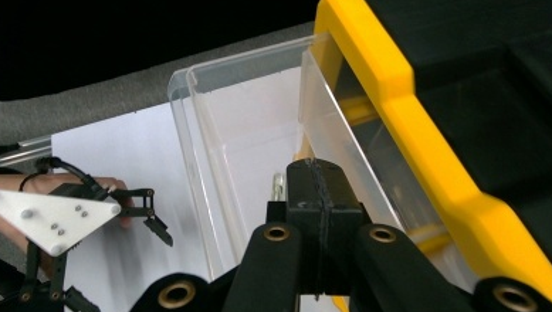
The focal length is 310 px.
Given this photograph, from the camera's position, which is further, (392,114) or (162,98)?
(162,98)

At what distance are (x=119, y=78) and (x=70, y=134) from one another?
894 millimetres

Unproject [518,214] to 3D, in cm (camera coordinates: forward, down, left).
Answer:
(10.6, 2.1, -8.5)

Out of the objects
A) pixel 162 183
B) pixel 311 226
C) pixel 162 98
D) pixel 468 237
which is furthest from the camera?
pixel 162 98

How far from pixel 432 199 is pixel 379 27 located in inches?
3.39

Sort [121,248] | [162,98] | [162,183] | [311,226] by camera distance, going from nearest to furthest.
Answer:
[311,226] → [121,248] → [162,183] → [162,98]

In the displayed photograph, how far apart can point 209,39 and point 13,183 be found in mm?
925

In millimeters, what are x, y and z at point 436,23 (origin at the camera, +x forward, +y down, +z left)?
(152, -66, -80)

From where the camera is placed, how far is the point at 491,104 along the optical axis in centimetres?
13.9

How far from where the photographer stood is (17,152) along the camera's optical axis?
1.192 m

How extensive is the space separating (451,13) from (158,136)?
0.430 metres

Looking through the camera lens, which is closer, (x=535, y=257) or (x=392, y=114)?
(x=535, y=257)

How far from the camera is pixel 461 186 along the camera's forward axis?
12.0 cm

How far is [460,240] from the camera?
0.379ft

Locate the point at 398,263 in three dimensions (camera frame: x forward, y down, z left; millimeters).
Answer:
(63, 22, -25)

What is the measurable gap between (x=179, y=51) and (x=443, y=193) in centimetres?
118.9

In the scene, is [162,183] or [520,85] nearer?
[520,85]

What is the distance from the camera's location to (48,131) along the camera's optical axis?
1.195 m

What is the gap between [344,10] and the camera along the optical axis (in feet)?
0.520

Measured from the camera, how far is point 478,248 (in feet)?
0.352

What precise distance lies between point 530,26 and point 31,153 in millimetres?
1495

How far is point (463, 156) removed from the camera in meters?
0.126

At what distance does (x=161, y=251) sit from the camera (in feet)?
1.330
